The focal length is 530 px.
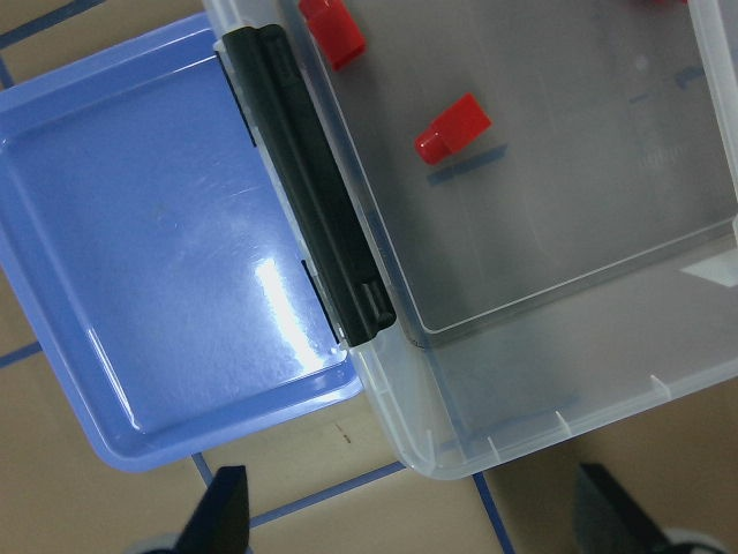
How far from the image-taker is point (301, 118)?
289 millimetres

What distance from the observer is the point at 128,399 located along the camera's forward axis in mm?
491

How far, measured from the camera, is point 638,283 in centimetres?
46.6

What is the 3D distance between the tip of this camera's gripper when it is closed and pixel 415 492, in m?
0.38

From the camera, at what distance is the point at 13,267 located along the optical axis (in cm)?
44.7

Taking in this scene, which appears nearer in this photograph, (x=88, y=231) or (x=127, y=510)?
(x=88, y=231)

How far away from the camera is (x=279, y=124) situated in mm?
283

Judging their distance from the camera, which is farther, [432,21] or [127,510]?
[127,510]

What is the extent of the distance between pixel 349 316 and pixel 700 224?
13.91 inches

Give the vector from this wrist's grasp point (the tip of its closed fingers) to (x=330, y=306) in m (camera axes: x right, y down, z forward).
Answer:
(-0.037, -0.041, 0.152)

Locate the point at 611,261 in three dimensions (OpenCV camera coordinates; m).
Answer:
(0.211, -0.013, 0.474)

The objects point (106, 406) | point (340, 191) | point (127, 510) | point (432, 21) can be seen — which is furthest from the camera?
point (127, 510)

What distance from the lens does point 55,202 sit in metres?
0.46

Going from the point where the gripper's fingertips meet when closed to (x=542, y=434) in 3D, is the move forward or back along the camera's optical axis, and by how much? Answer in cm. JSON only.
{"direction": "forward", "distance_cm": 15.8}

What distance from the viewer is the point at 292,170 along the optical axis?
28.6cm

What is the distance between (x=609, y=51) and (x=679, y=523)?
1.480ft

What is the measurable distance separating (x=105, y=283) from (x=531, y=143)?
1.283 ft

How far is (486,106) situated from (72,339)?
41.1 centimetres

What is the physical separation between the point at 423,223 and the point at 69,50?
328mm

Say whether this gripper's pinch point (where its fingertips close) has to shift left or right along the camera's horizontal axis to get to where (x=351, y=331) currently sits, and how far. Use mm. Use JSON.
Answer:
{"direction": "left", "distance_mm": 25}

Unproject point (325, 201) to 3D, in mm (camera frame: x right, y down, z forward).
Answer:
(-26, -41, 294)

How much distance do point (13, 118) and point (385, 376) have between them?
378 mm

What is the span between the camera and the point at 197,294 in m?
0.47

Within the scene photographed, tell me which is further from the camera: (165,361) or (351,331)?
(165,361)

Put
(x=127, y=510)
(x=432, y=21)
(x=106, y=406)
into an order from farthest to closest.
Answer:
(x=127, y=510) > (x=106, y=406) > (x=432, y=21)

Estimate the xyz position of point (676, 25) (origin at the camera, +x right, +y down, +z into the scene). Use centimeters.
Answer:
(25.2, -20.8, 44.1)

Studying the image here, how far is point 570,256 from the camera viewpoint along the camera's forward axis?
47.4 cm
